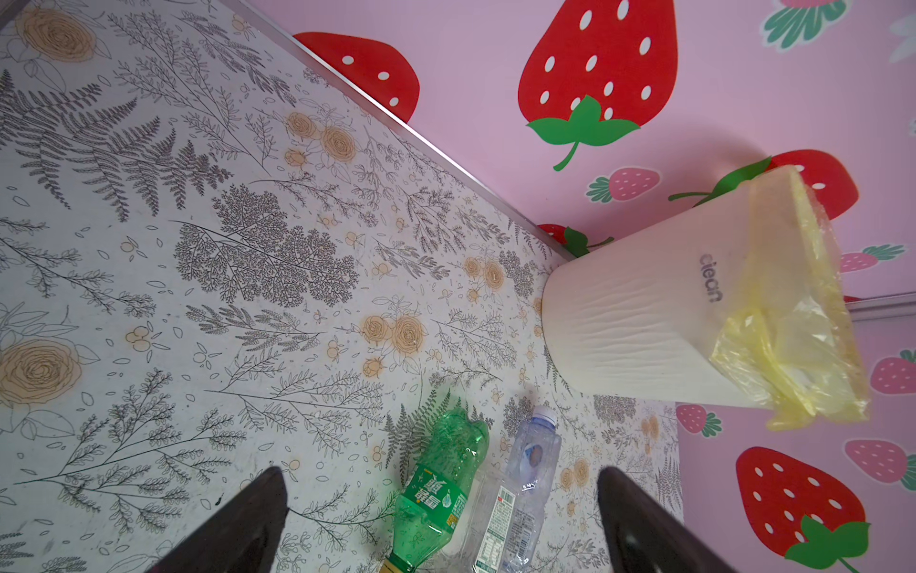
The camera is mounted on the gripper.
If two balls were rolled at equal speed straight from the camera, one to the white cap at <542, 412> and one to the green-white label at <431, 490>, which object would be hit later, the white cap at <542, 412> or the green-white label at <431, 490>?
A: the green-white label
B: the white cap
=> B
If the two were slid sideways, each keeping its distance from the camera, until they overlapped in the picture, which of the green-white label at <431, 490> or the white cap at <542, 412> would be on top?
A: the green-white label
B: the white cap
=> A
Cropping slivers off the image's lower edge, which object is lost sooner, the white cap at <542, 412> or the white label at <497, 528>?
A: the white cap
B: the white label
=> B
